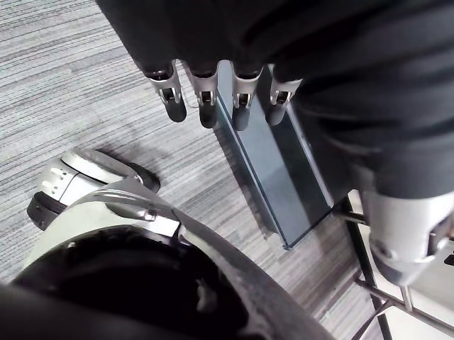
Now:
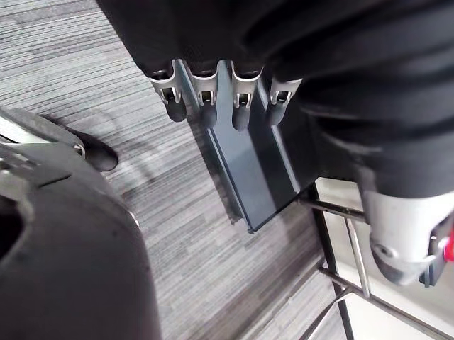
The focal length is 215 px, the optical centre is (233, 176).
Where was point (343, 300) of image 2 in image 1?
[383, 314]
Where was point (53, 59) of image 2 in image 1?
[103, 100]
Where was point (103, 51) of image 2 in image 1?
[145, 88]
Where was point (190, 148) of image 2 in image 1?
[222, 168]
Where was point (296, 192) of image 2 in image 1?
[330, 206]
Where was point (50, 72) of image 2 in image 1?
[101, 112]
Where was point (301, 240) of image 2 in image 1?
[335, 252]
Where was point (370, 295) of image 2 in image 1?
[413, 309]
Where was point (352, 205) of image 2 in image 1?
hidden
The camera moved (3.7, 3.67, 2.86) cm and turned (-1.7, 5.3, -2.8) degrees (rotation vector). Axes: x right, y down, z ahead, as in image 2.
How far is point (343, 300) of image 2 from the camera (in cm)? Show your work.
In image 1: (383, 314)
Lens distortion: small
Corrected for the turn = (383, 314) rotated by (1.7, -5.3, 2.8) degrees = (347, 304)
Shift in x = 347 − 343 = 4 px, too small to triangulate
Estimated depth ≈ 118.0 cm
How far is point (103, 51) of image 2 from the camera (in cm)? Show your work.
In image 1: (145, 88)
Lens distortion: small
Corrected for the turn = (145, 88) rotated by (1.7, -5.3, 2.8) degrees = (124, 71)
Shift in x = 124 − 103 = 21 px
Pixels from centre = 124 − 233 = -109 px
Depth = (focal length × move right − pixels from centre × move ahead) ÷ shift = (215 × 3.7 − (-109) × 2.86) ÷ 21 = (795.5 − (-311.74)) ÷ 21 = 1107.24 ÷ 21 = 52.7 cm
